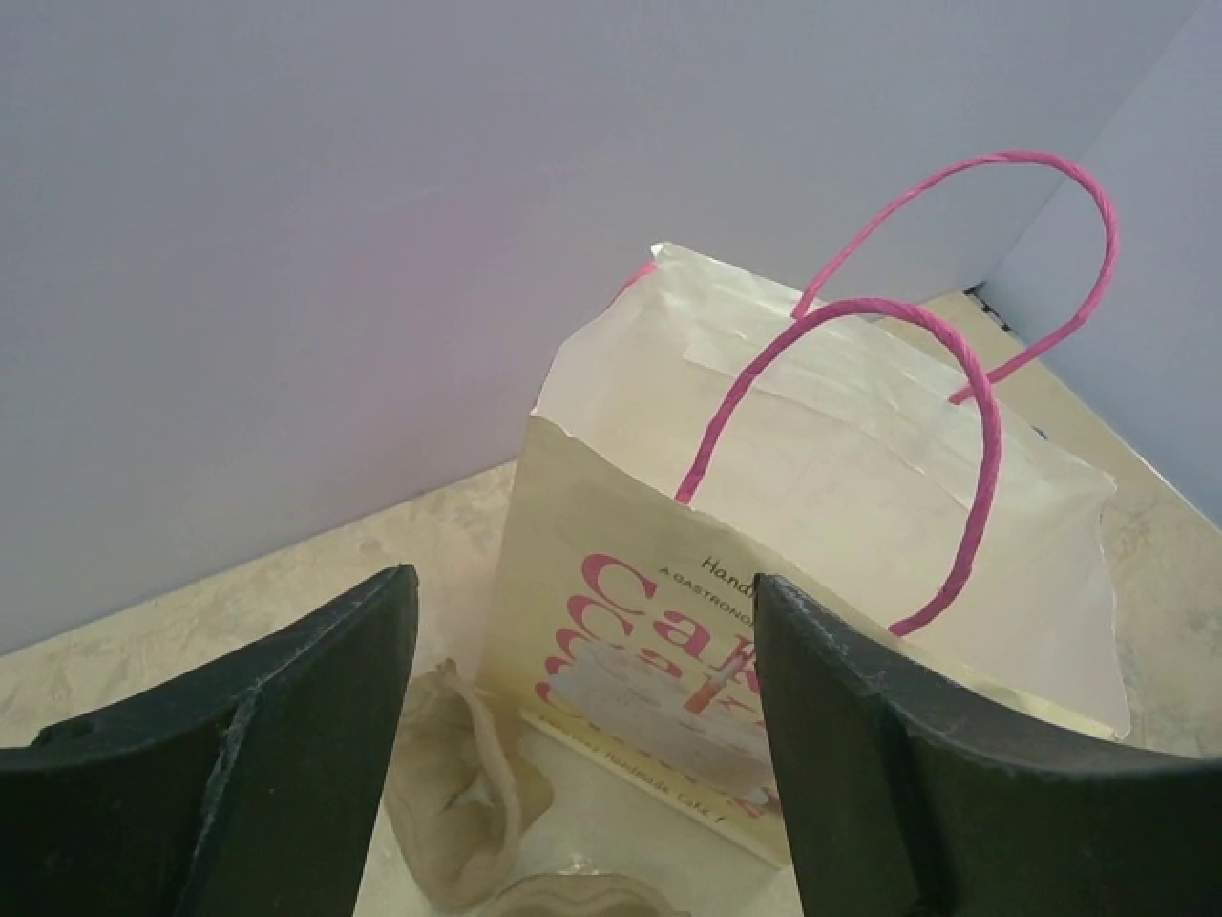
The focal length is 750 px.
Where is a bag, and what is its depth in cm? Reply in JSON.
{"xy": [694, 472], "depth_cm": 23.4}
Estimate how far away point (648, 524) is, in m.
0.248
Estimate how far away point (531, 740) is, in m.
0.444
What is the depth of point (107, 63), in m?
0.240
